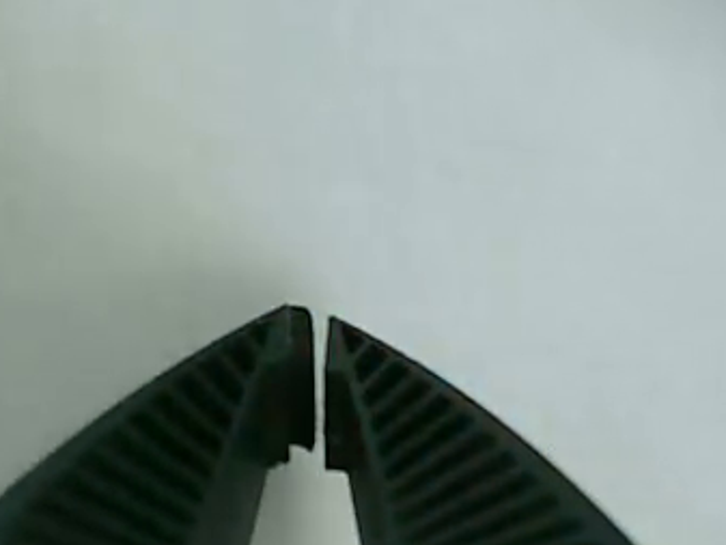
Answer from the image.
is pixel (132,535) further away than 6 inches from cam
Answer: no
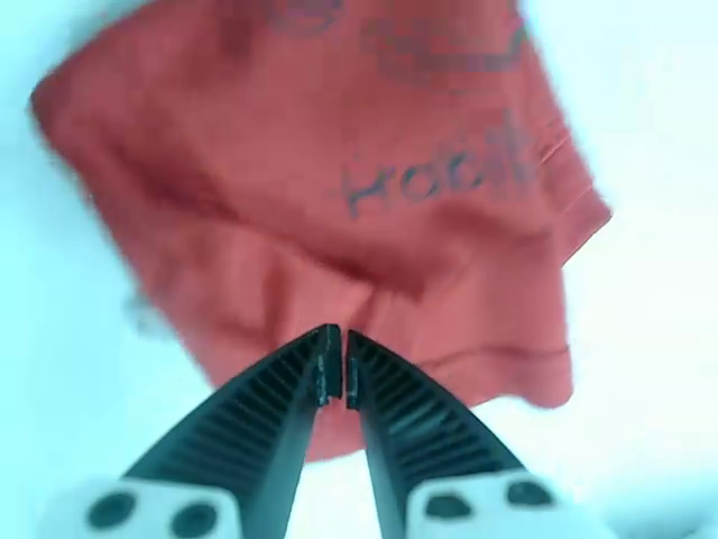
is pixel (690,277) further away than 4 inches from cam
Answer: yes
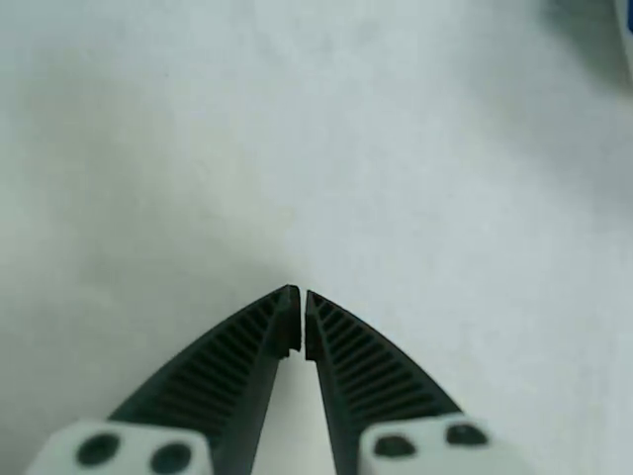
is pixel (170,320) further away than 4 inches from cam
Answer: yes
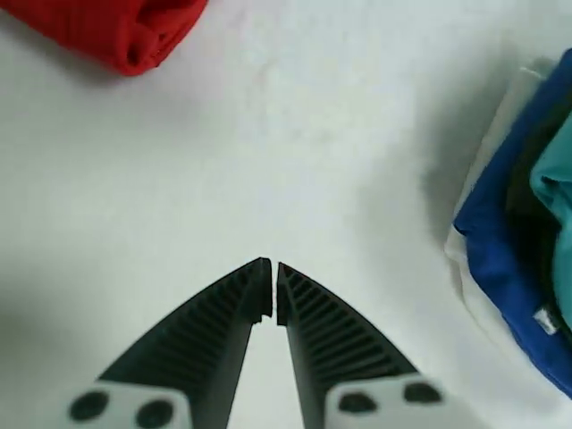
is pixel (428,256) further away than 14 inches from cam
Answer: no
